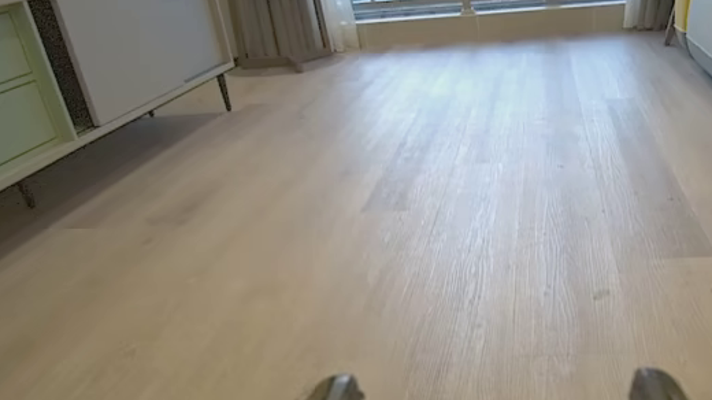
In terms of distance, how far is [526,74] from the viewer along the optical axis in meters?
2.691

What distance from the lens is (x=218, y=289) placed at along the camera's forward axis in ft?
4.416

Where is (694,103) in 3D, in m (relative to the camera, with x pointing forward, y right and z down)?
(1.988, 1.042, -0.307)

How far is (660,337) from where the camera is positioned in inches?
36.58

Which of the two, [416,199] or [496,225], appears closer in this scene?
[496,225]

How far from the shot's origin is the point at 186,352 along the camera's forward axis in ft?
3.764

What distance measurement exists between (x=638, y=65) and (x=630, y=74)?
19.1cm

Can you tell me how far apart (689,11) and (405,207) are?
1.589 m

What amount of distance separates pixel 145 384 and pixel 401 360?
392 mm

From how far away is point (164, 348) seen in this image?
1.178 metres

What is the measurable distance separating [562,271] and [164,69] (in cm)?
154.5

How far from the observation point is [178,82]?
2.368 metres

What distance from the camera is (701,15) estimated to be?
225.7cm

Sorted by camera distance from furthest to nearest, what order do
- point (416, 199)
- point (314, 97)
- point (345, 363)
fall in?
point (314, 97) → point (416, 199) → point (345, 363)

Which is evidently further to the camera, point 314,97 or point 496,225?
point 314,97

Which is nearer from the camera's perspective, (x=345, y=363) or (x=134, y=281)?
(x=345, y=363)

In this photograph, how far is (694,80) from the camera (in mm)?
2229

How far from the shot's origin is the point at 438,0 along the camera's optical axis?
3.878 m

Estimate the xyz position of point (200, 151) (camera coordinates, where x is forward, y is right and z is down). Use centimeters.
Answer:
(231.1, -47.8, -14.5)

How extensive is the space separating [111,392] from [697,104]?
1779 mm

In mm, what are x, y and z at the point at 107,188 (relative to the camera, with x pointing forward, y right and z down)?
(2082, -683, -23)

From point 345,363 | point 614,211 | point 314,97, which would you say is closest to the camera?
point 345,363

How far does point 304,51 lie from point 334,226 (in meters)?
2.195
